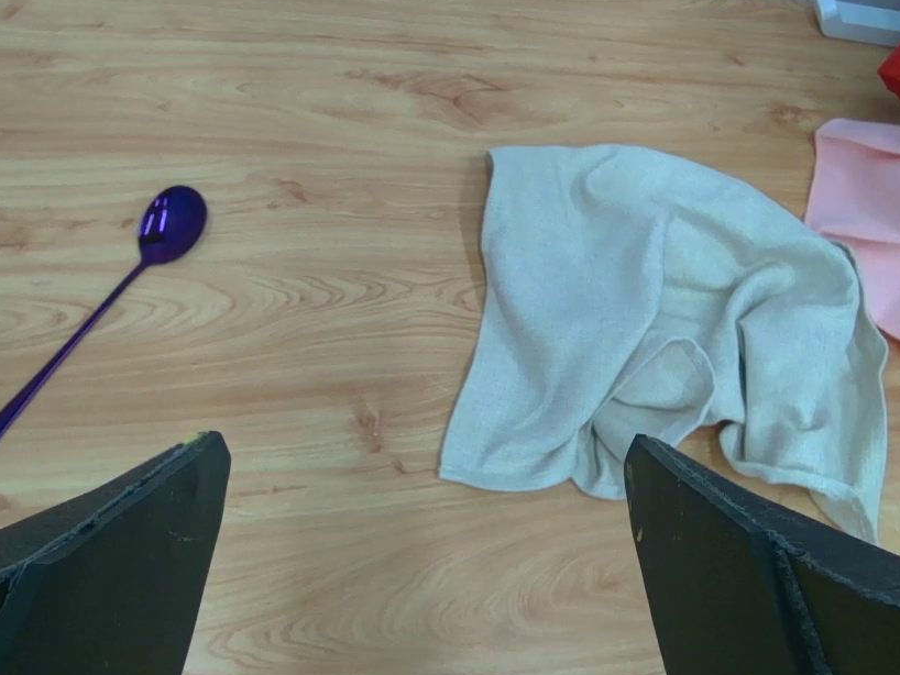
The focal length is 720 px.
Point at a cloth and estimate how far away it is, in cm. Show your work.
Position in the image: (612, 276)
Edges: (485, 307), (885, 360)
Apparent size = sqrt((885 - 485)^2 + (360 - 307)^2) = 403 px
Real size: about 30.1 cm
Distance from the camera = focal length * real size / apparent size = 720 * 30.1 / 403 = 53.8 cm
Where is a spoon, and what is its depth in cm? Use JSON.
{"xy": [177, 213], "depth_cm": 45.7}
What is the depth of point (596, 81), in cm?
61.2
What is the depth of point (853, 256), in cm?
55.2
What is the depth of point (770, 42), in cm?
68.2
